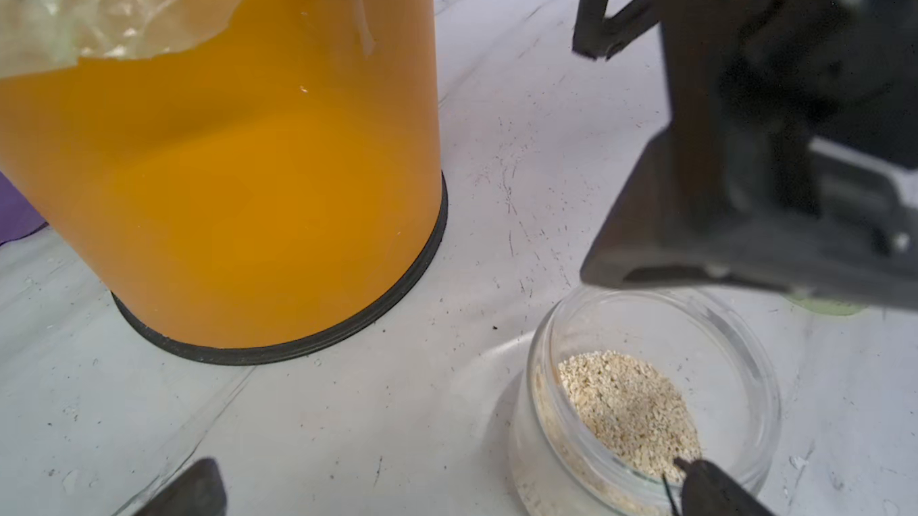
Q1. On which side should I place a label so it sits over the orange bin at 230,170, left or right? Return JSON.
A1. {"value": "left"}

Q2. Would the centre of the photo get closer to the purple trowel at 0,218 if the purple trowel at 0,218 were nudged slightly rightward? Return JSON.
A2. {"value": "yes"}

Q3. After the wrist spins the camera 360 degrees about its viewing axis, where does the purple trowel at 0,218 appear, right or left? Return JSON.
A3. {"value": "left"}

